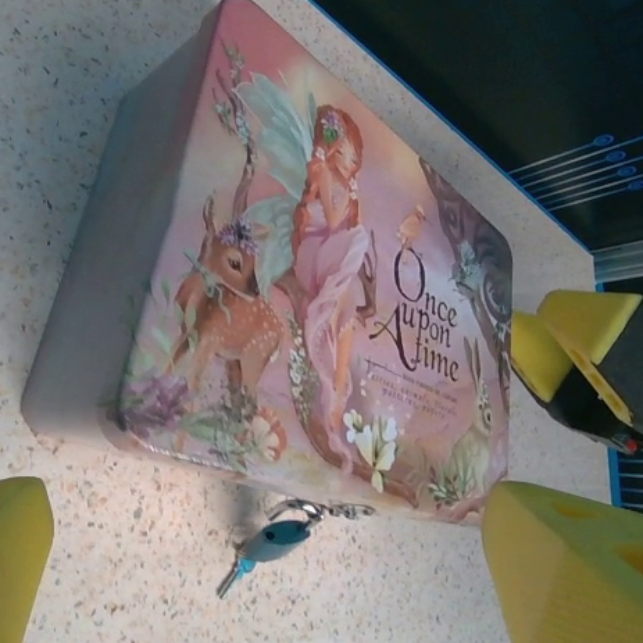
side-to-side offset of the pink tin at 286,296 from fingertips Right 7 millimetres.
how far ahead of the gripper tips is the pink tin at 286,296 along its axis ~116 millimetres.
